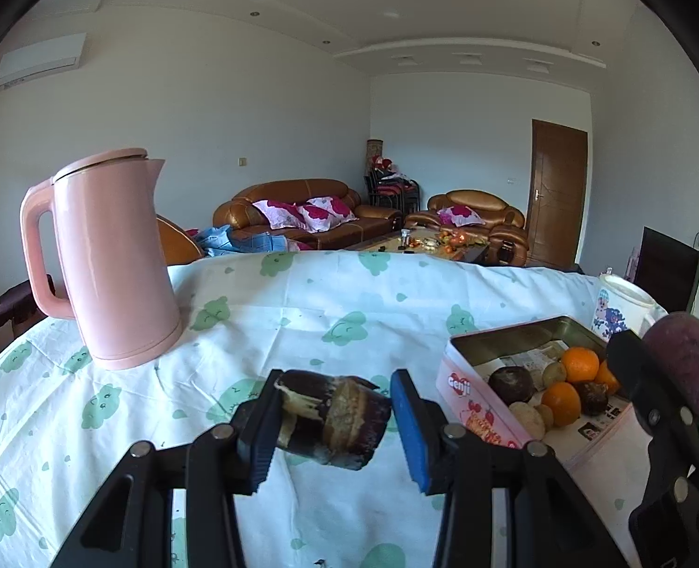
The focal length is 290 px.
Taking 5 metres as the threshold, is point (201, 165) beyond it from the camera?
no
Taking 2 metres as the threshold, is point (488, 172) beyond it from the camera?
yes
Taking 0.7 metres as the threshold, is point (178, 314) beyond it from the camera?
no
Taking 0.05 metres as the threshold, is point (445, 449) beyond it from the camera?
yes
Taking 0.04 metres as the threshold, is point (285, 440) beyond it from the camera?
yes
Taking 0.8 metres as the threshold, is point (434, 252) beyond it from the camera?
yes
